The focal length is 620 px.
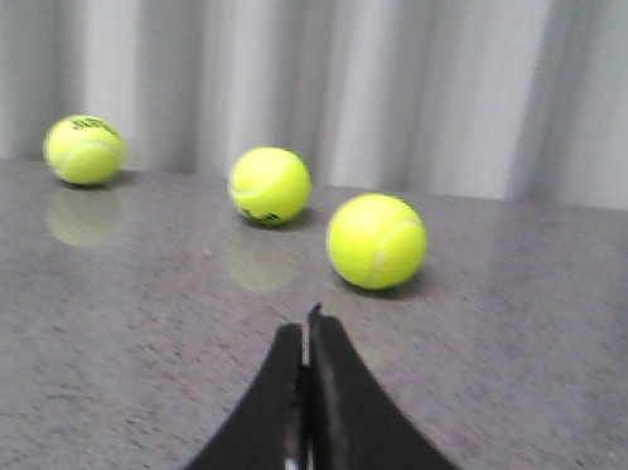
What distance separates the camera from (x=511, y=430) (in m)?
0.311

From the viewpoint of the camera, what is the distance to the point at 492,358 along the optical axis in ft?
1.219

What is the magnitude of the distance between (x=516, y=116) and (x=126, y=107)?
40.4 centimetres

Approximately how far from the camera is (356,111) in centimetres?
63.9

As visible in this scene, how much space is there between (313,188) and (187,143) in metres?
0.149

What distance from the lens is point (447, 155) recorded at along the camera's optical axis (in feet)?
2.204

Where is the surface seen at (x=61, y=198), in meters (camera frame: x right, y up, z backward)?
(-0.230, 0.033, -0.561)

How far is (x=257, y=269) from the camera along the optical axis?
1.499 feet

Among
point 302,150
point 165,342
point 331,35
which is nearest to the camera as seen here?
point 165,342

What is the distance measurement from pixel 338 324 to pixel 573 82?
62.5cm

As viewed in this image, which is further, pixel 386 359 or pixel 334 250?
pixel 334 250

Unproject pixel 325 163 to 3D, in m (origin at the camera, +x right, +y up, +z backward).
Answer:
(0.013, 0.079, -0.676)

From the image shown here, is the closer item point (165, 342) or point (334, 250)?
point (165, 342)

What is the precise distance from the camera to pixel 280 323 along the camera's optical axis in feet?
1.262

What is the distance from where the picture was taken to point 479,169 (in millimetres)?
670

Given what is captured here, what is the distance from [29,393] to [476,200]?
1.651ft

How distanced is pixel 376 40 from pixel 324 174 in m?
0.153

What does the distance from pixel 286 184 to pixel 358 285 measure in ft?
0.384

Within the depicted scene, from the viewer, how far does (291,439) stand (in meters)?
0.080

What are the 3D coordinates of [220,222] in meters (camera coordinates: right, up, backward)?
(-0.082, 0.011, -0.540)

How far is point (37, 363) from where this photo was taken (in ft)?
1.064

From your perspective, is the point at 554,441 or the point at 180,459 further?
the point at 554,441

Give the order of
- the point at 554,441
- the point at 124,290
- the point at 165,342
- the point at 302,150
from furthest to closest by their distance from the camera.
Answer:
the point at 302,150 → the point at 124,290 → the point at 165,342 → the point at 554,441
